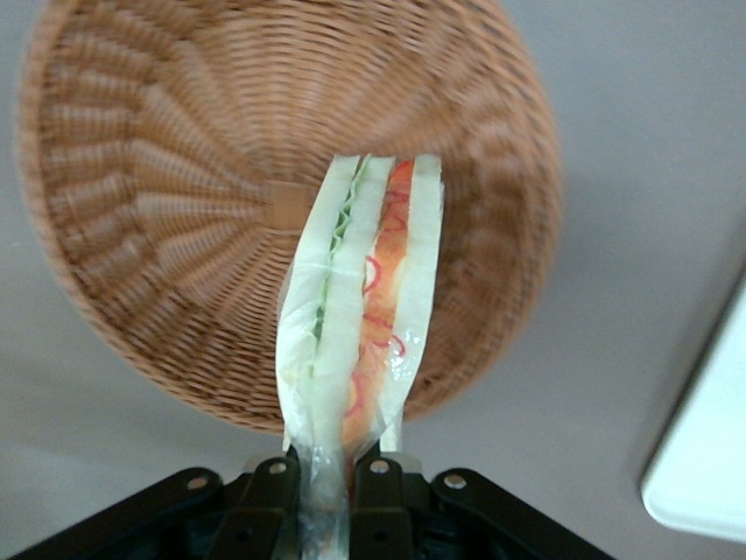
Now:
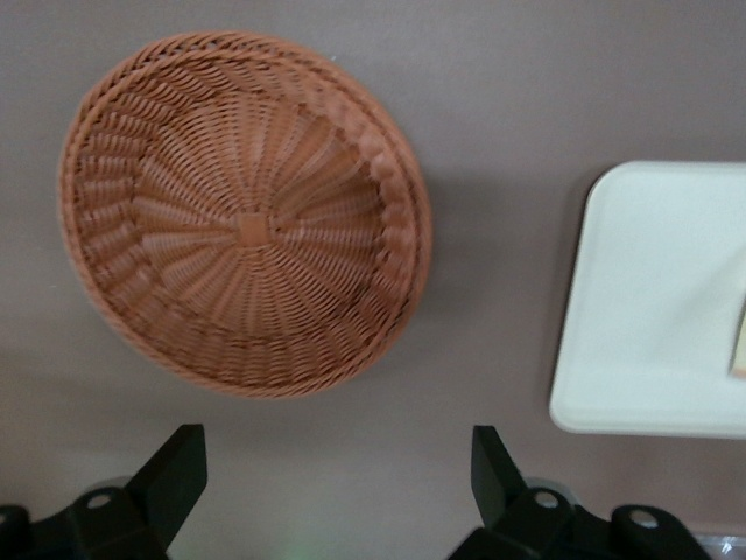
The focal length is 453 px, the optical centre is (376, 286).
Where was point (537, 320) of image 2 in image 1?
[653, 381]
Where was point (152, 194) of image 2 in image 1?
[155, 137]
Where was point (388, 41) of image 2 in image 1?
out of view
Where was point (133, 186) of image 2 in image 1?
[130, 122]
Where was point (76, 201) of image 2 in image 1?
[42, 130]
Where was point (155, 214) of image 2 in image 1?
[157, 165]
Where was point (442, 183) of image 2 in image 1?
[565, 177]
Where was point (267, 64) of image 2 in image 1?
out of view
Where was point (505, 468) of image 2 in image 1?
on the gripper
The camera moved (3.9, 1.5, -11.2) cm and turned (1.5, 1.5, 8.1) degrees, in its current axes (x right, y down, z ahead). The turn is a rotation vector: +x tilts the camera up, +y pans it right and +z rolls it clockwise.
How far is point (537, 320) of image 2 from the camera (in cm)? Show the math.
Match in image 1: (653, 381)
Lens distortion: small
Corrected for the turn = (653, 381) rotated by (-1.5, -1.5, -8.1) degrees = (649, 353)
Parallax in x = 649 - 537 = 112 px
Pixels from centre = 649 - 376 = 273 px
Depth = (focal length * move right - pixels from centre * move ahead) / parallax = (453 * 3.9 - 273 * (-11.2)) / 112 = (1766.7 - (-3057.6)) / 112 = 4824.3 / 112 = 43.1 cm
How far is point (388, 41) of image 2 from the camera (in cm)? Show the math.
Match in image 1: out of view, so can't triangulate
Depth: about 34.4 cm
